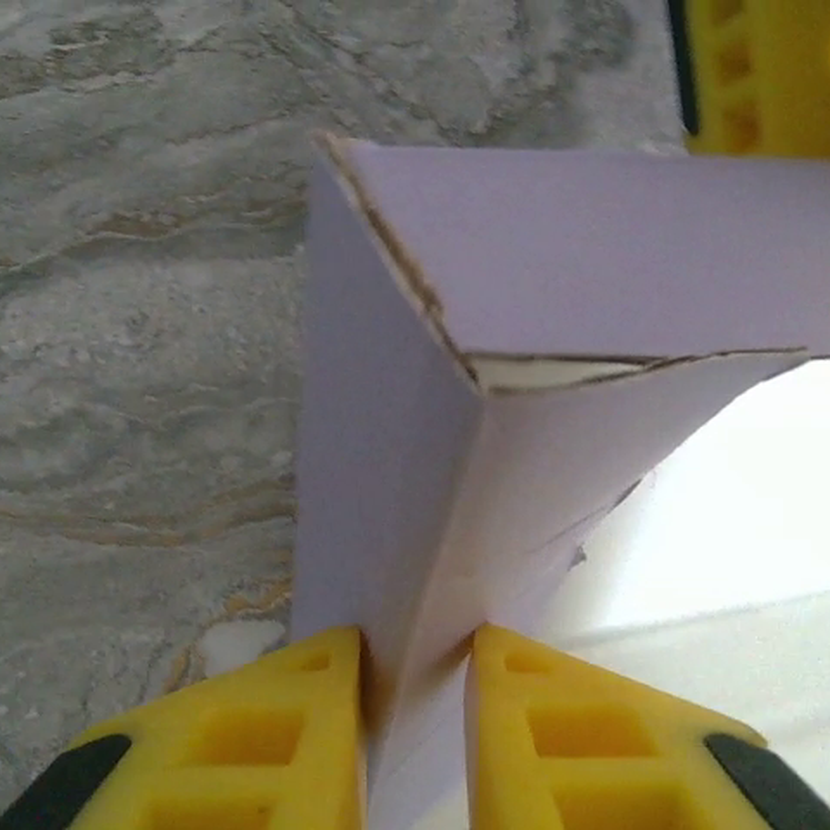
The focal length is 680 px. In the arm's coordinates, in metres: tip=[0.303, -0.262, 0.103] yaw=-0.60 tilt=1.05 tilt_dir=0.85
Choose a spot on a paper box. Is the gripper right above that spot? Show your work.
Paper box: pixel (528, 319)
Spot straight below the gripper: (414, 671)
Offset right in the image: about -0.001 m
Offset up in the image: about 0.017 m
Image right, in the arm's axes = (cos(yaw), sin(yaw)) = (cos(-0.60), sin(-0.60)) = (0.825, -0.565)
Image up, in the arm's axes = (-sin(yaw), cos(yaw)) = (0.565, 0.825)
Move = offset right * image right + offset up * image up = -0.001 * (0.825, -0.565) + 0.017 * (0.565, 0.825) = (0.009, 0.015) m
New position = tip + move = (0.303, -0.262) + (0.009, 0.015) = (0.312, -0.247) m
Length of the move = sqrt(0.009^2 + 0.015^2) = 0.017 m
Lined up (within 0.02 m)? 0.017 < 0.02, so yes
